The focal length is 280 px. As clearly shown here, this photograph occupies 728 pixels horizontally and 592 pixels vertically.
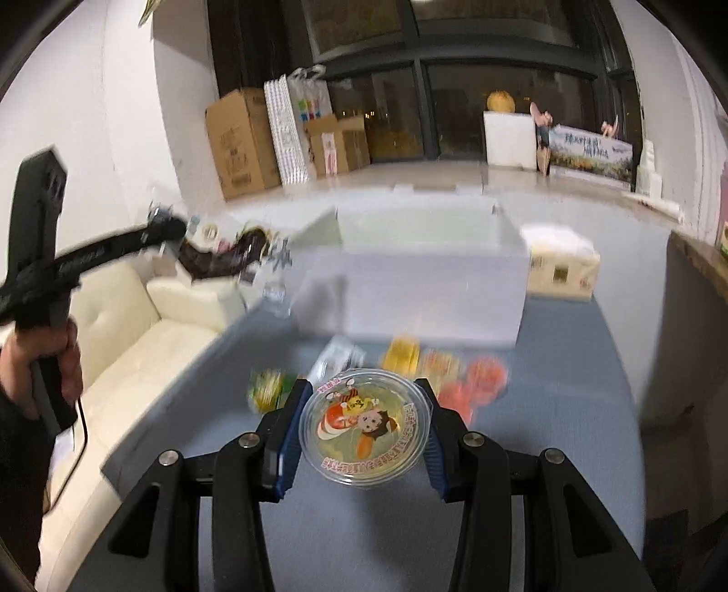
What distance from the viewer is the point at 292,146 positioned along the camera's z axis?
798 millimetres

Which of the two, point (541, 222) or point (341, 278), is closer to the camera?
point (341, 278)

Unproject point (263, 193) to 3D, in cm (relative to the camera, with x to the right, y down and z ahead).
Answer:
(-31.5, -40.1, 82.3)

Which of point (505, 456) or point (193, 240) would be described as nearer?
point (505, 456)

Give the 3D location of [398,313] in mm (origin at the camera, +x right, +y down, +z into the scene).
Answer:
(45, -2, 316)

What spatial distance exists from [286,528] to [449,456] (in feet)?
0.613

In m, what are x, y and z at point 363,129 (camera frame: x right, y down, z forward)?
(0.019, -0.712, 0.903)

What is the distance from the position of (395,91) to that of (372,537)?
3.996ft

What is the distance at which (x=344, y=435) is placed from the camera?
9.4cm

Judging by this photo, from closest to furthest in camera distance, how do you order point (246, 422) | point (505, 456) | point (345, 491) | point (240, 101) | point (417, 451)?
point (505, 456) < point (417, 451) < point (345, 491) < point (246, 422) < point (240, 101)

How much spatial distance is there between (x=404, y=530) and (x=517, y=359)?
0.218 meters

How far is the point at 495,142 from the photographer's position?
658 mm

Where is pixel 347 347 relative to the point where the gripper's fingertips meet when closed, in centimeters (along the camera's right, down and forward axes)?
(-1.3, 0.0, 18.3)

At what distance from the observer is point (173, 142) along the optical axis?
660 millimetres

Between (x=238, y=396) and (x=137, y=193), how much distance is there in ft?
3.793

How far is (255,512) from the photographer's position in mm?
50

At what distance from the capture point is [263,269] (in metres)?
0.249

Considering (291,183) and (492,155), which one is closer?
(492,155)

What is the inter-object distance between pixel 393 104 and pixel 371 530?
119.5cm

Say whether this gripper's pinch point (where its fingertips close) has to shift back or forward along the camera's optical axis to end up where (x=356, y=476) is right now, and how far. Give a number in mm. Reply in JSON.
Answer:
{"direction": "back", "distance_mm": 45}

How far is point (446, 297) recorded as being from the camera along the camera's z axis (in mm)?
286

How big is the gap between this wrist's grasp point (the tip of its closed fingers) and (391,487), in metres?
0.125

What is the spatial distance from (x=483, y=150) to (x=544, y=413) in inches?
38.82

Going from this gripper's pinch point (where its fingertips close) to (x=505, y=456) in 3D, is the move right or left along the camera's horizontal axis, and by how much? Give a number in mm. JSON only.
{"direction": "right", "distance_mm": 40}

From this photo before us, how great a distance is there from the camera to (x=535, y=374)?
0.256 meters

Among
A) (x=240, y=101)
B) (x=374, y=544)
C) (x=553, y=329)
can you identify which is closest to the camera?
(x=374, y=544)

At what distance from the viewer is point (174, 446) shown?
24.4 centimetres
